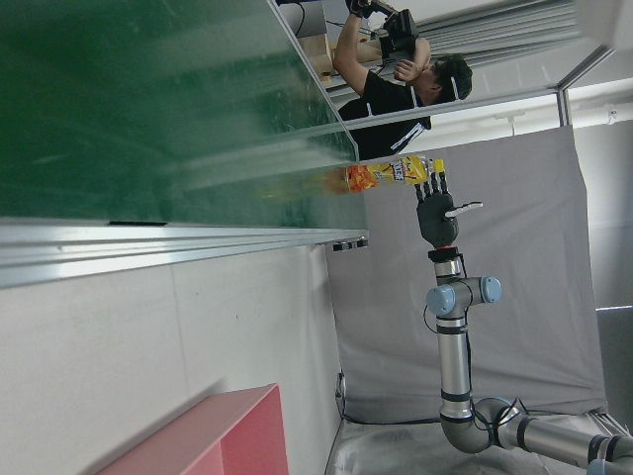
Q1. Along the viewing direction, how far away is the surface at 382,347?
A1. Approximately 175.0cm.

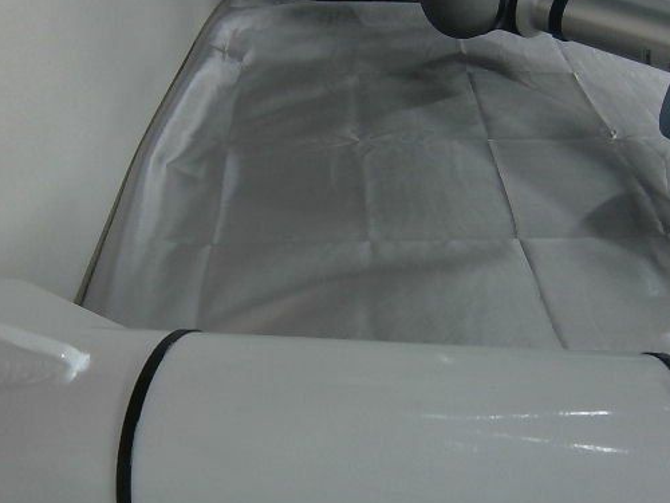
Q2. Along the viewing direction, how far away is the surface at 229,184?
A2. Approximately 78.1cm.

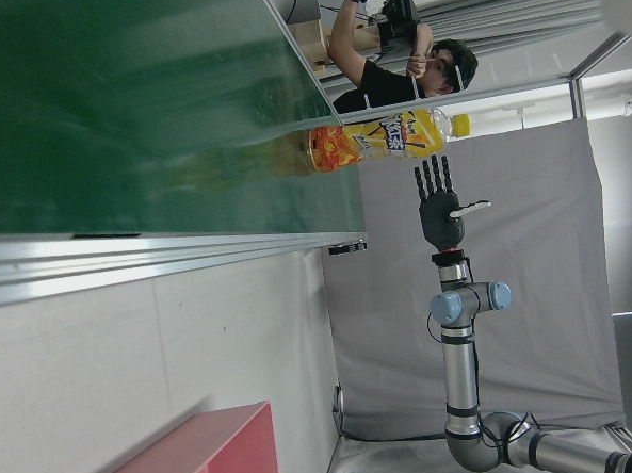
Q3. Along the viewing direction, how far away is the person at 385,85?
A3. Approximately 190.9cm.

